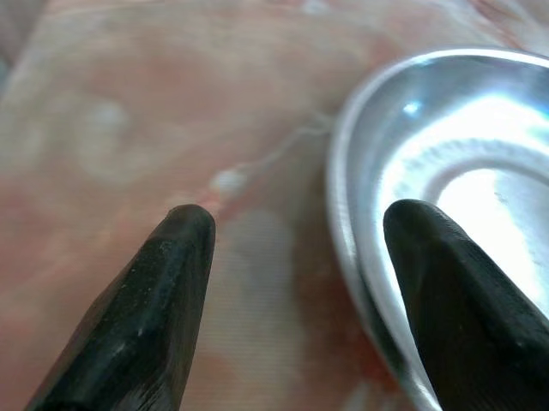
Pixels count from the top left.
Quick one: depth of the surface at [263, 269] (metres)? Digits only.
0.129

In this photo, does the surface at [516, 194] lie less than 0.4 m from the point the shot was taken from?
Yes

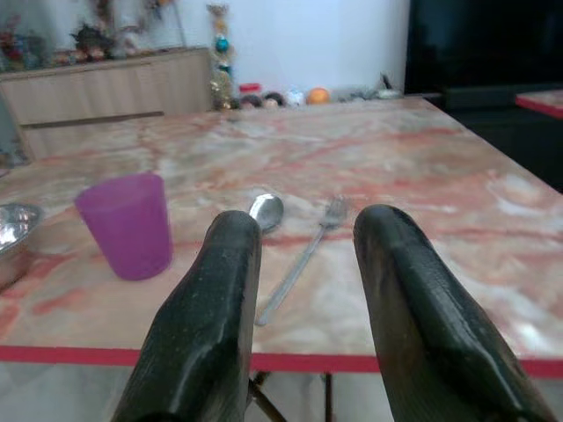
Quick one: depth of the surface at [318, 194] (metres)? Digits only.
0.461

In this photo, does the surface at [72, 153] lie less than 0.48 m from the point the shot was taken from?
No

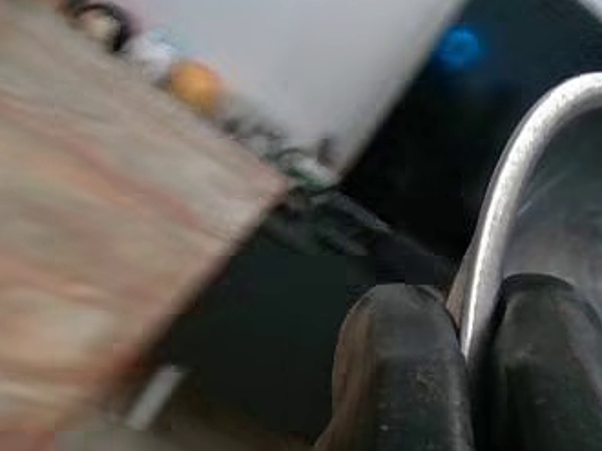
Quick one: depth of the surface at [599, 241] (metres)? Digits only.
0.176

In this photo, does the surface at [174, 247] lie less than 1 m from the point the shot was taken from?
Yes

